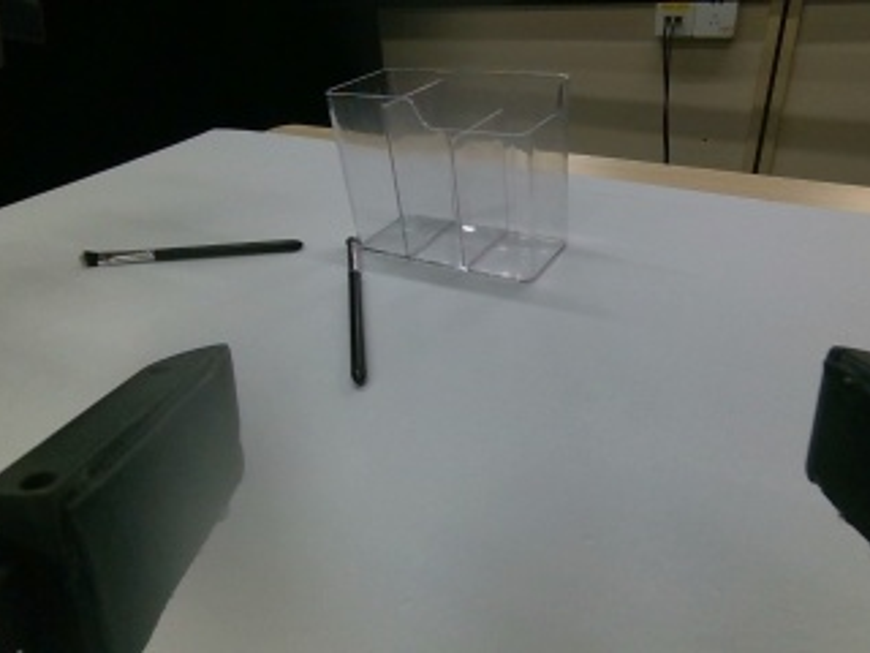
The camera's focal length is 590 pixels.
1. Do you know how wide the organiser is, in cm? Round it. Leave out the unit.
13
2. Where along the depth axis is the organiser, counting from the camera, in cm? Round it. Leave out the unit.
30
